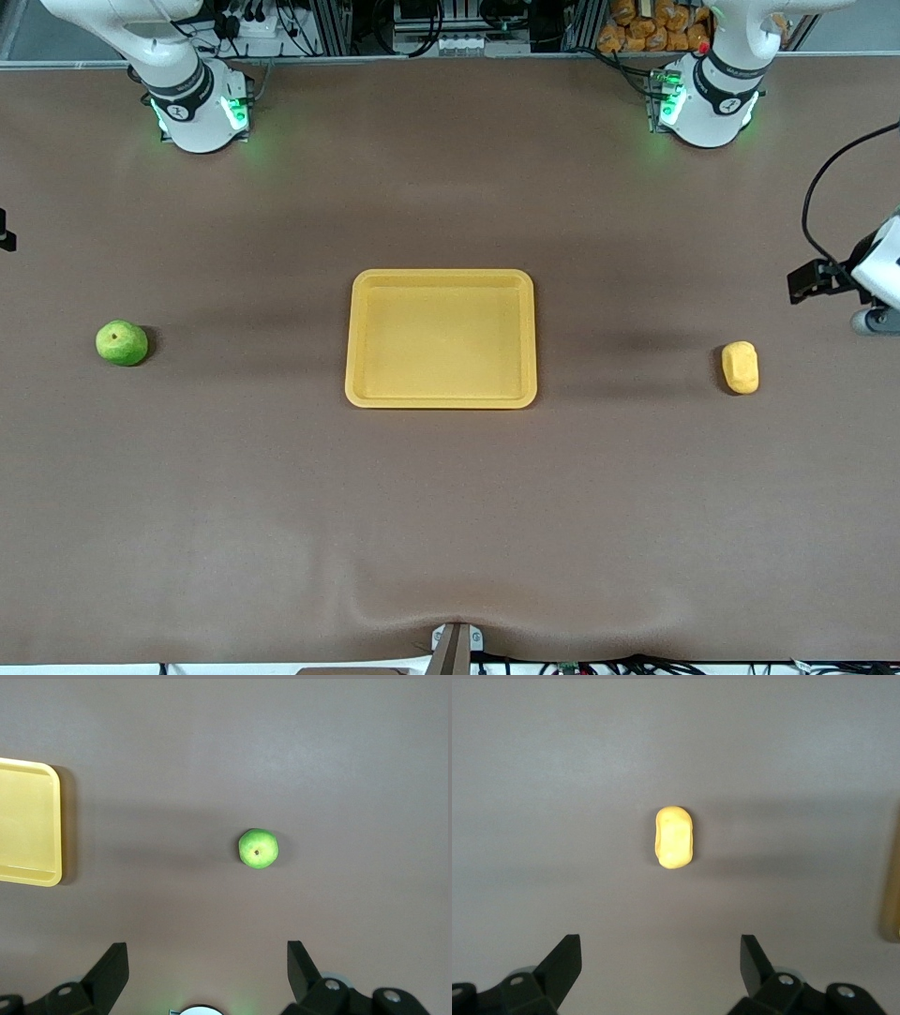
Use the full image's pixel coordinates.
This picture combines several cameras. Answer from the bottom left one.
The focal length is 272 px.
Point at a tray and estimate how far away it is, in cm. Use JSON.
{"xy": [28, 822], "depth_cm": 59.0}
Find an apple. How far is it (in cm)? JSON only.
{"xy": [258, 849], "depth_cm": 51.4}
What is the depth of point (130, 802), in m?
0.57
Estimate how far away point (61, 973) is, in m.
0.69
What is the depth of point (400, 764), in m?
0.52
